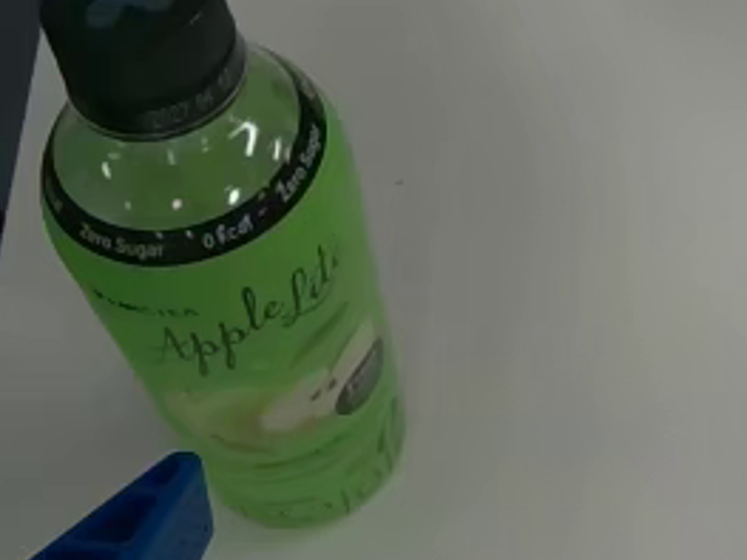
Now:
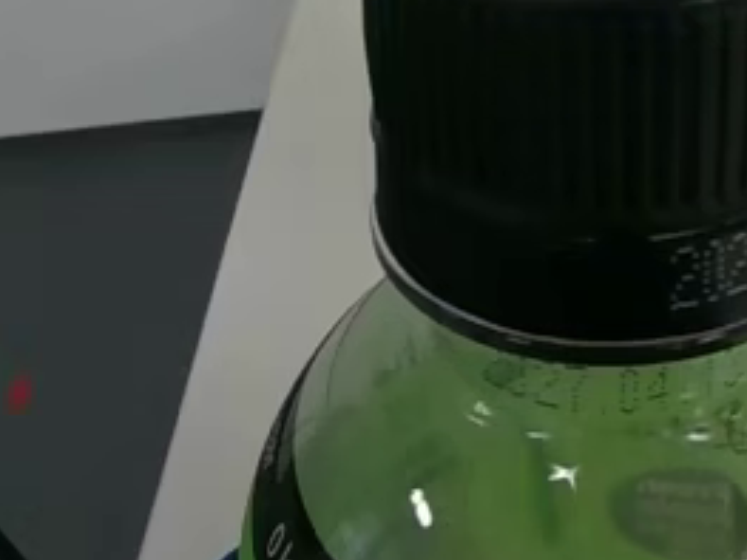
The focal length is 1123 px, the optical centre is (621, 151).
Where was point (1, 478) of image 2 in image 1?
out of view
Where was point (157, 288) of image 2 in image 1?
out of view
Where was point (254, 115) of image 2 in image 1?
out of view
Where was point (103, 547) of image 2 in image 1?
out of view
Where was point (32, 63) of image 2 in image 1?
out of view
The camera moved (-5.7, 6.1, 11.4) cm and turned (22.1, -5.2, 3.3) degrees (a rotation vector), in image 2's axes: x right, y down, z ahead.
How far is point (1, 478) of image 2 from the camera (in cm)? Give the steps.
Match in image 1: out of view, so can't triangulate
Depth ≈ 129.8 cm
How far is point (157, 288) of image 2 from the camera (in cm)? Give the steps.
Match in image 1: out of view, so can't triangulate
Depth ≈ 159.1 cm
